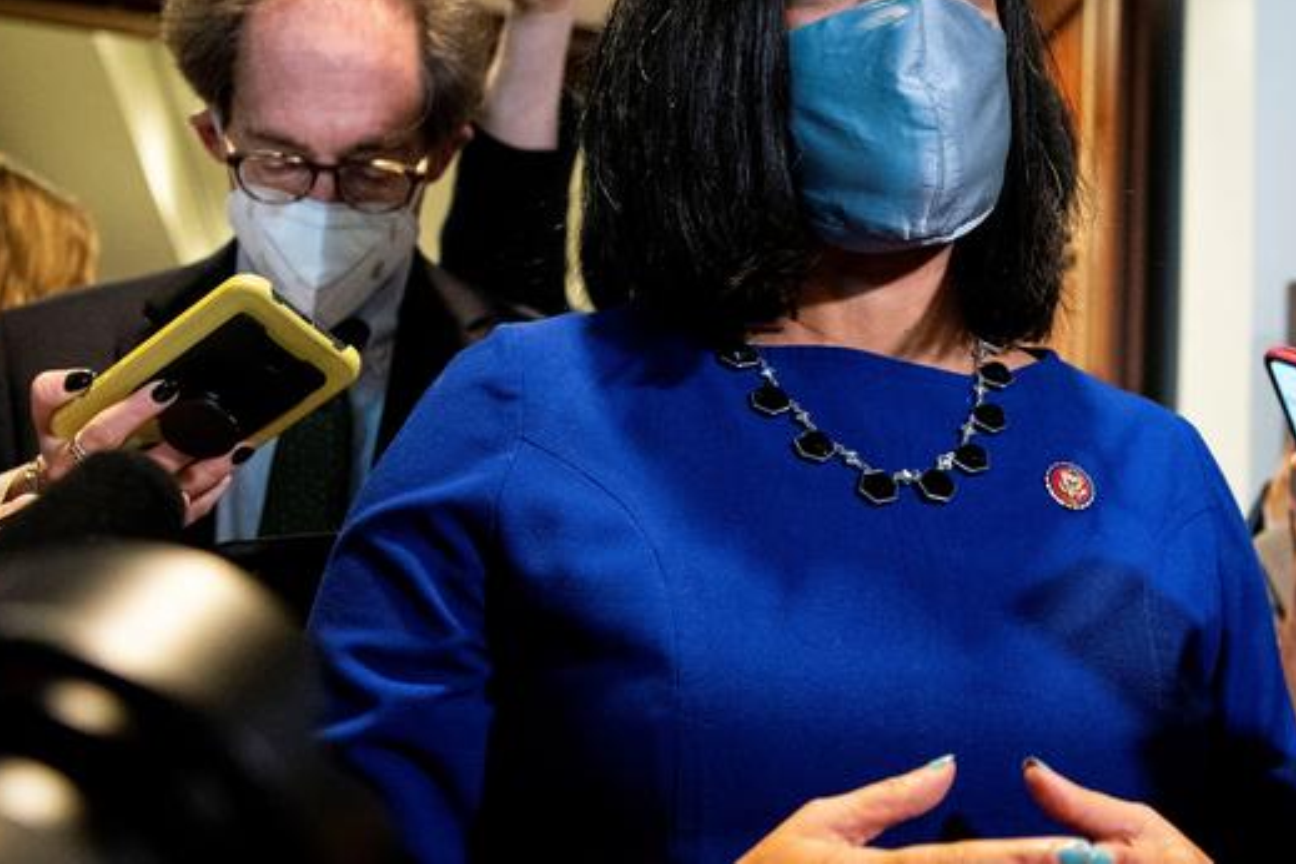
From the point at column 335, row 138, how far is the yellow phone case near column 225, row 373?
30 cm
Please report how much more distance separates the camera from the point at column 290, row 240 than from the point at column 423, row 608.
40 cm
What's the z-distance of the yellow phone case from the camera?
100 cm
